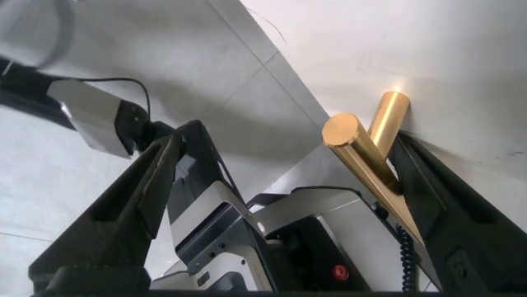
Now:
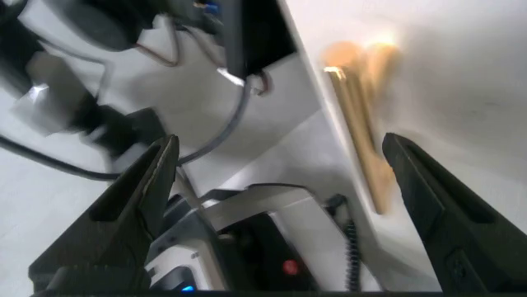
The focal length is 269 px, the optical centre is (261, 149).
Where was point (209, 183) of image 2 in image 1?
[256, 188]
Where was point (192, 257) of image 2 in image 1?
[242, 263]
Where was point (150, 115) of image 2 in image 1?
[197, 126]
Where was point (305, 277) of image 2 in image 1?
[357, 283]
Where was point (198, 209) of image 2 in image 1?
[246, 215]
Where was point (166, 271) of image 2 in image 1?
[218, 276]
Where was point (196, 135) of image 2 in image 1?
[240, 141]
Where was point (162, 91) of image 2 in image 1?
[206, 102]
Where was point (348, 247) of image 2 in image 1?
[403, 252]
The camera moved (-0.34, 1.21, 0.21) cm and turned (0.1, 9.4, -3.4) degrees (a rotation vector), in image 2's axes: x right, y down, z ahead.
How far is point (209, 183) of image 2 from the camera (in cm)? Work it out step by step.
Same point in image 1: (256, 188)
Lens distortion: small
Without the rotation = (256, 188) rotated by (-0.1, -9.4, 3.4) degrees = (209, 187)
Parallax in y = 187 - 183 = 4 px, too small to triangulate
Depth by eye: about 101.2 cm
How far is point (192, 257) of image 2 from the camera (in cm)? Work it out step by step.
Same point in image 1: (242, 263)
Lens distortion: small
Without the rotation = (242, 263) rotated by (-0.1, -9.4, 3.4) degrees = (190, 264)
Parallax in y = 264 - 257 = 7 px, too small to triangulate
Depth by eye: about 43.0 cm
